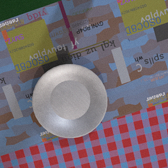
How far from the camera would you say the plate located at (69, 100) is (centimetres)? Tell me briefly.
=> Estimated at 33.5 centimeters.
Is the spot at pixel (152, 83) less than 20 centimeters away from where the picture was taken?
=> no
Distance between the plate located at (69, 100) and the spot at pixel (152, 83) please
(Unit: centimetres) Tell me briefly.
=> Somewhere around 17.0 centimeters.
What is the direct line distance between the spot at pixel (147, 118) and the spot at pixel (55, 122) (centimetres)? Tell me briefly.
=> Around 18.8 centimeters.
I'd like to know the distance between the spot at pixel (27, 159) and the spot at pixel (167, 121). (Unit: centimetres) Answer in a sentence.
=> I get 29.9 centimeters.
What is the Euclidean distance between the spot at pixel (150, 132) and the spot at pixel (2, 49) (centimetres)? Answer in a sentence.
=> It comes to 34.0 centimeters.
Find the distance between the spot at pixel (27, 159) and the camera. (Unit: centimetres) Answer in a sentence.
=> It's roughly 34.9 centimeters from the lens.
